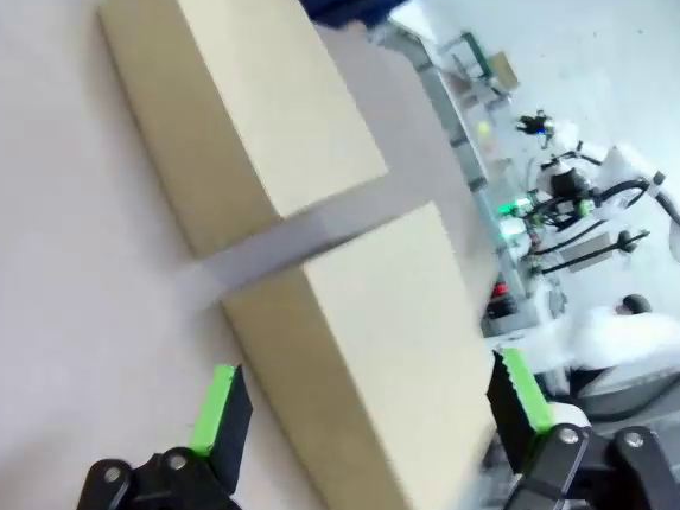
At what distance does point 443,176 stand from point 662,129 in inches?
107.46

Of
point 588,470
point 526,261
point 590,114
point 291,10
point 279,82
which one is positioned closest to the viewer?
point 588,470

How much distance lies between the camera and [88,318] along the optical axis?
0.737 ft

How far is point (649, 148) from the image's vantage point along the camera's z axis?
2503 mm

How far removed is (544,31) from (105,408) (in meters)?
3.471

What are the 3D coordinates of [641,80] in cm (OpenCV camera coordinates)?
(219.5, -128.9, 241.2)

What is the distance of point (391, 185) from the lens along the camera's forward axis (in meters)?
0.641

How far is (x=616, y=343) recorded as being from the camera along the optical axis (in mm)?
730

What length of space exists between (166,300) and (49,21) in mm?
236

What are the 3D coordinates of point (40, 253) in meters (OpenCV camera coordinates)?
(-0.174, -0.001, 0.208)

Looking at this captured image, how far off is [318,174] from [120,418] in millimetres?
210

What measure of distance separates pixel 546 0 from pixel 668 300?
8.284 feet

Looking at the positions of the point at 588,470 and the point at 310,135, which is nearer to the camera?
the point at 588,470

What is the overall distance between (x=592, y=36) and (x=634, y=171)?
257.7cm

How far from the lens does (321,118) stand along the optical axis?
33.1 centimetres

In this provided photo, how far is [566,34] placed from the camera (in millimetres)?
2607

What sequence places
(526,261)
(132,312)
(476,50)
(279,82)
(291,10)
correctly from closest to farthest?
(132,312) < (279,82) < (291,10) < (476,50) < (526,261)

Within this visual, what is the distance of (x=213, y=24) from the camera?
0.847 ft

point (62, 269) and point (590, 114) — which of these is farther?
point (590, 114)

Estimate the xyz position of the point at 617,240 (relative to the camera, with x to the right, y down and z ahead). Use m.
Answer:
(1.520, -0.085, 2.020)

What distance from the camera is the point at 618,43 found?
95.56 inches

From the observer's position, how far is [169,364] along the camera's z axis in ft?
0.853

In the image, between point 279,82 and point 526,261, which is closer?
point 279,82
